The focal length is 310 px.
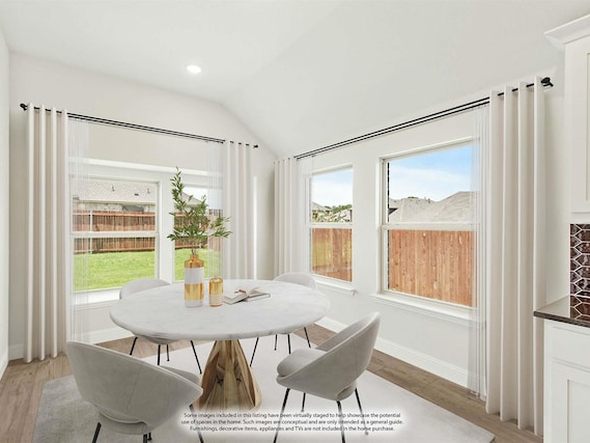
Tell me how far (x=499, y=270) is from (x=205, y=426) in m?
2.16

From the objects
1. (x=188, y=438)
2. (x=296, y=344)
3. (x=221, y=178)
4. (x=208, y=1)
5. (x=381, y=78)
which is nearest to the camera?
(x=188, y=438)

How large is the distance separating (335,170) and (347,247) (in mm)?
960

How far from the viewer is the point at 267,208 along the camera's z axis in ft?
14.8

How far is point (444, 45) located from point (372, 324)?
1993 mm

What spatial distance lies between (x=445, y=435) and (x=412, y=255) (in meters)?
1.51

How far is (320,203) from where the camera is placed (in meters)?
4.07

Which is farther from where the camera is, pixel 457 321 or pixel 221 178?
pixel 221 178

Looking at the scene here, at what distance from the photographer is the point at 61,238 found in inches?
116

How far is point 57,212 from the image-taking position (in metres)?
2.94

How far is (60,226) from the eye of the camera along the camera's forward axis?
295 cm

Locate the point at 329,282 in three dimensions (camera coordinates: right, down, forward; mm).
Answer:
(427, 762, 3869)

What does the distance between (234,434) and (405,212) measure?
2335 mm

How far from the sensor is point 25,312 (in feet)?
9.22

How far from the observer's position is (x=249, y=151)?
13.6 feet

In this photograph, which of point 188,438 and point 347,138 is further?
point 347,138

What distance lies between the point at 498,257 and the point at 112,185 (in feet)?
13.3

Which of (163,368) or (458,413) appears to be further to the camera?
(458,413)

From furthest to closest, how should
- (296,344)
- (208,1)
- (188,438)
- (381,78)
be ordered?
(296,344) → (381,78) → (208,1) → (188,438)

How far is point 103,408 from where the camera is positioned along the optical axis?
4.13 ft

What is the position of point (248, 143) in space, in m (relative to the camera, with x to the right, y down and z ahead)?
(-0.63, -1.05, 4.19)

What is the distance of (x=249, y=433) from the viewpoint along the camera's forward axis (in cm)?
187

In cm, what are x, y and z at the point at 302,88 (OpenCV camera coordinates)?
(8, -137, 321)
